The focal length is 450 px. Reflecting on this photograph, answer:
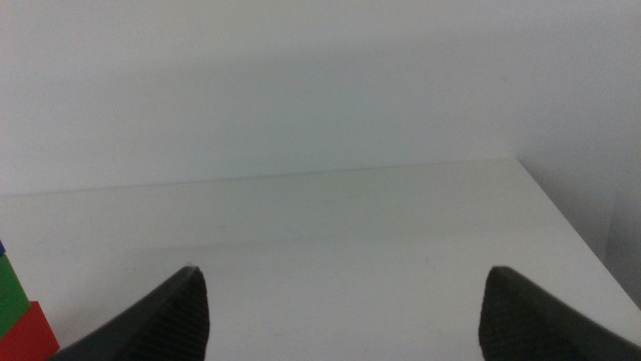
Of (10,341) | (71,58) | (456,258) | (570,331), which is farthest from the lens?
(71,58)

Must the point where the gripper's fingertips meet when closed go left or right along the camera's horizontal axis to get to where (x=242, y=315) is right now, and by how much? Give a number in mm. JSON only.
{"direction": "left", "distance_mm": 75}

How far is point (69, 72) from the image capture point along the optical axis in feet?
1.974

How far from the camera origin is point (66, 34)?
1.895 ft

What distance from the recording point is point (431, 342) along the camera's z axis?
1.173ft

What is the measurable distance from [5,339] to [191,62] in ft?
1.230

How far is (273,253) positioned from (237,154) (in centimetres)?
21.9

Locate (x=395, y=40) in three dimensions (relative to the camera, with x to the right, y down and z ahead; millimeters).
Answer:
(95, -177, 580)

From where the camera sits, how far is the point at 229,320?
0.395 meters

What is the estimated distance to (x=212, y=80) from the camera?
600 millimetres

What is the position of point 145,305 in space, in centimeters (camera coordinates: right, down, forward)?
(-3.6, 2.6, 9.4)

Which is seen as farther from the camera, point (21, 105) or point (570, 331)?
point (21, 105)

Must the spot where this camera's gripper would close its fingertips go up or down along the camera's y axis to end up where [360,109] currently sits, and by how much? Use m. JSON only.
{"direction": "up", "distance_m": 0.128}

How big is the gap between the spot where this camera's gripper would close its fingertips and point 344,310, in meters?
0.288

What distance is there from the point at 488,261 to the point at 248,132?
1.170ft

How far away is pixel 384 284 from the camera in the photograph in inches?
16.58

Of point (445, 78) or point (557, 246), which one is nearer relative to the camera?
point (557, 246)

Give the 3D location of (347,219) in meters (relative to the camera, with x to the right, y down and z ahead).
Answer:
(0.030, 0.045, 0.524)

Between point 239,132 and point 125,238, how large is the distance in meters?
0.205

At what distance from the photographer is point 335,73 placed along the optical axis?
0.599m

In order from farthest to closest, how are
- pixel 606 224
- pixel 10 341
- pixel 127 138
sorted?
1. pixel 606 224
2. pixel 127 138
3. pixel 10 341

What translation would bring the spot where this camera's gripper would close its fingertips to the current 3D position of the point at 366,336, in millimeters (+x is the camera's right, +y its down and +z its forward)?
(30, 95, 249)

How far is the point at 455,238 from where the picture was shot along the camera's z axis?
47.8 centimetres

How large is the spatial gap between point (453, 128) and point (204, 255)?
374mm

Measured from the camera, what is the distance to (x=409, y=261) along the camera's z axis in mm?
448

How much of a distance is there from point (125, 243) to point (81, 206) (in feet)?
0.413

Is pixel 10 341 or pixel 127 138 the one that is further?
pixel 127 138
